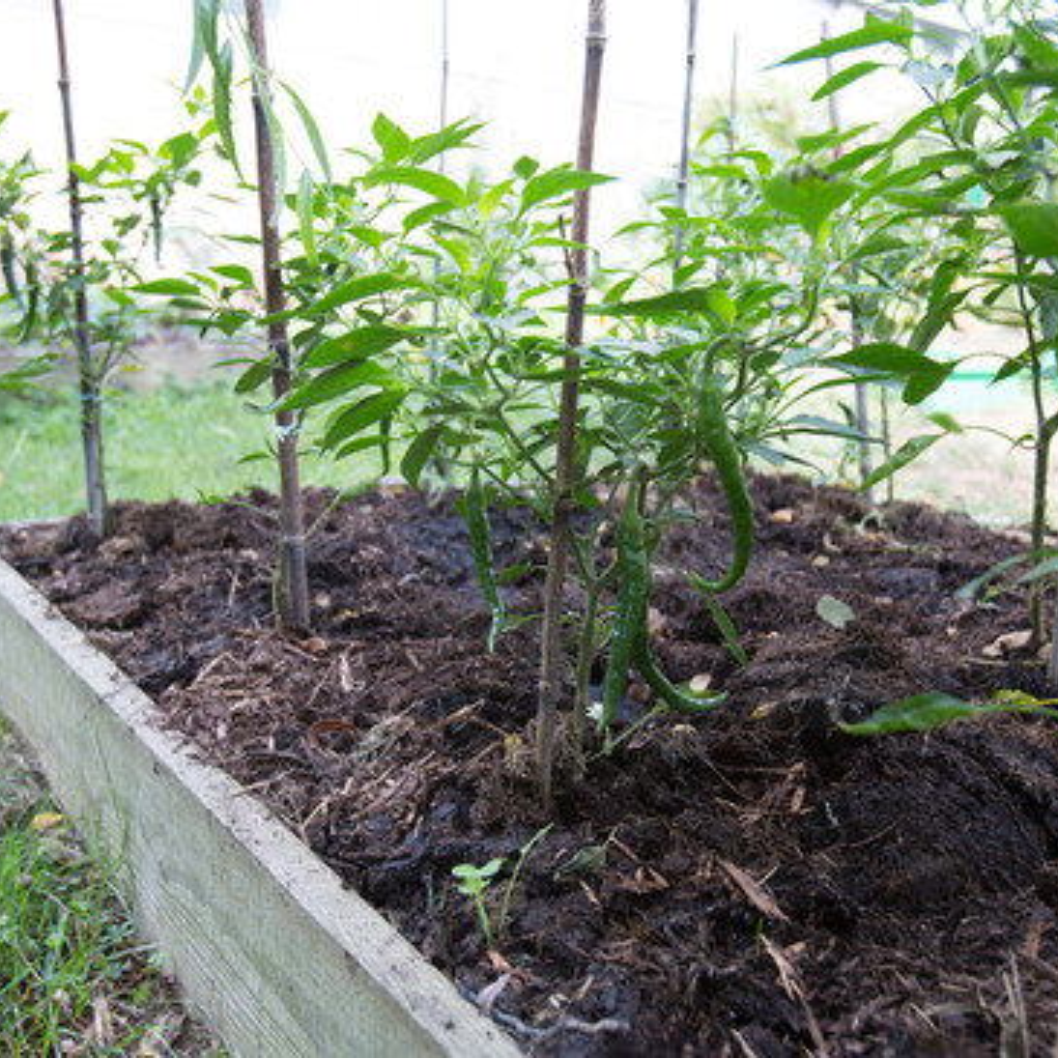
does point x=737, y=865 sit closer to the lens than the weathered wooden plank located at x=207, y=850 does yes
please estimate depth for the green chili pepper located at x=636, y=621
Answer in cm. around 79 centimetres
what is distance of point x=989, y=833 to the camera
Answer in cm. around 85 centimetres
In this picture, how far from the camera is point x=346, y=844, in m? around 0.91 metres
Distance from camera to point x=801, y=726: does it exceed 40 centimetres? yes
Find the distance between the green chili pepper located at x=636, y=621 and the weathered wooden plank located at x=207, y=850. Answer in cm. around 38 centimetres
